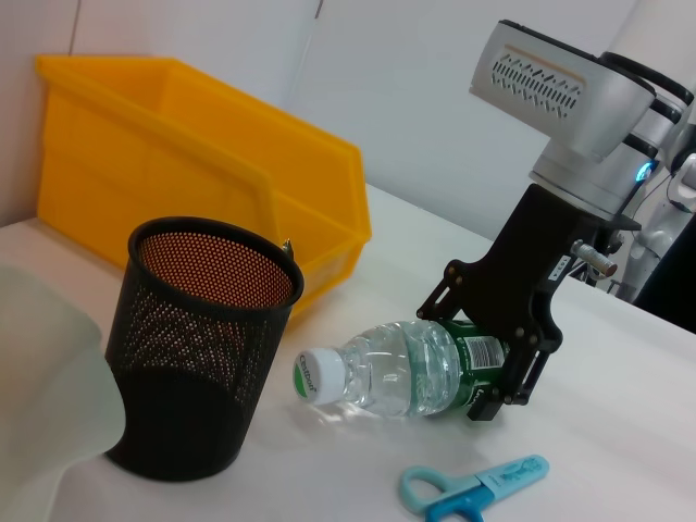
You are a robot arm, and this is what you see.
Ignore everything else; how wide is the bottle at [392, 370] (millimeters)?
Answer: 58
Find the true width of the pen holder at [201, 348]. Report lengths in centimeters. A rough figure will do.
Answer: 8
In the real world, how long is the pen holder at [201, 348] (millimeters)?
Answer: 129
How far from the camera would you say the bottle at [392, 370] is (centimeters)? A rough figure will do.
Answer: 40
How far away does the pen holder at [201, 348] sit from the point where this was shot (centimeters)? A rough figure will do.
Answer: 29
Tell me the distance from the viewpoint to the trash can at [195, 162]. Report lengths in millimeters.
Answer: 406
